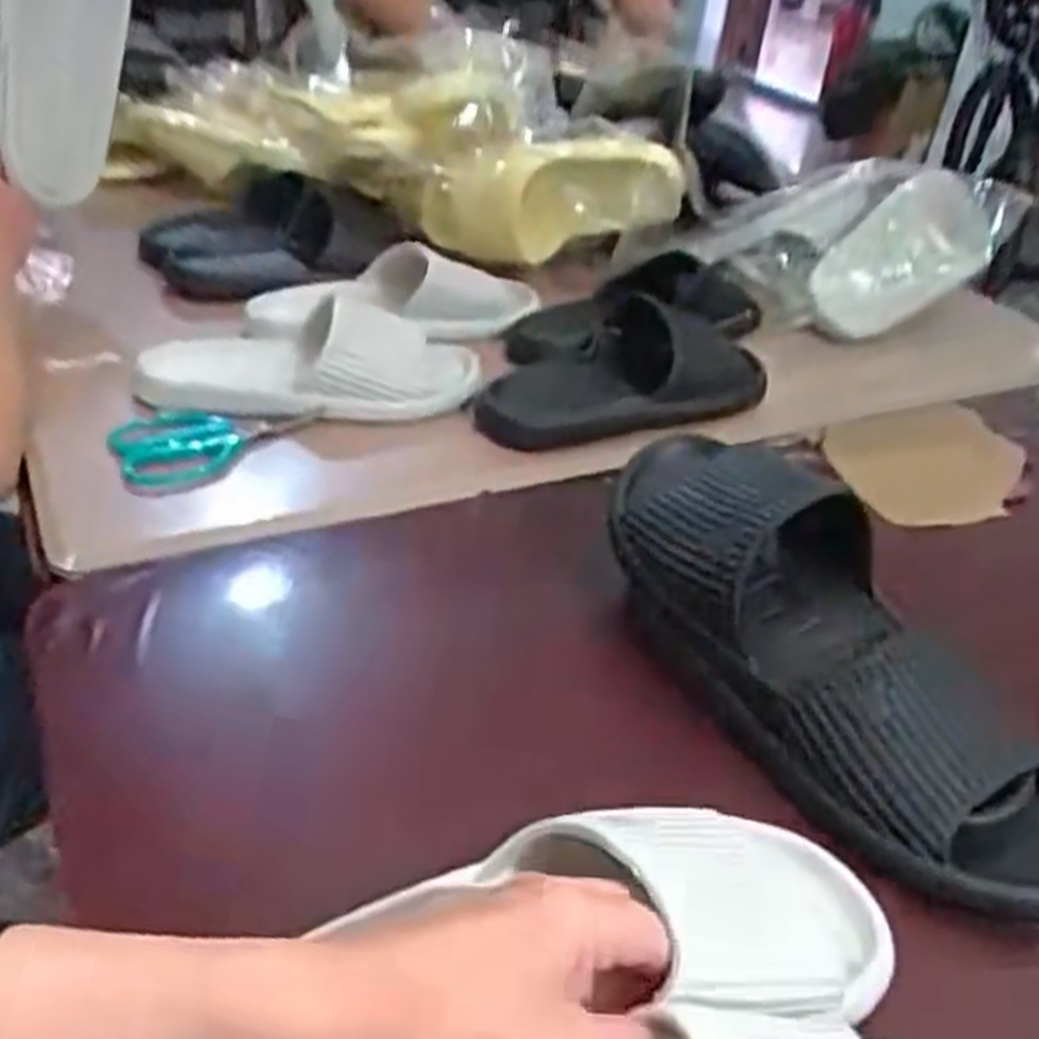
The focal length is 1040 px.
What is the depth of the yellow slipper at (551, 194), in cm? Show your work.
Edges: (416, 211), (683, 194)
True size across the line of sight ~ 26.1 cm
Size in the image = sqrt((683 - 416)**2 + (211 - 194)**2) = 268 px
Depth = focal length * true size / size in the image = 1040 * 26.1 / 268 = 101.3 cm
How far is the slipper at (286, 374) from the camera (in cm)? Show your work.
Edges: (136, 357), (481, 372)
True size across the line of sight ~ 26.7 cm
Size in the image = sqrt((481 - 136)**2 + (372 - 357)**2) = 345 px
Depth = focal length * true size / size in the image = 1040 * 26.7 / 345 = 80.5 cm
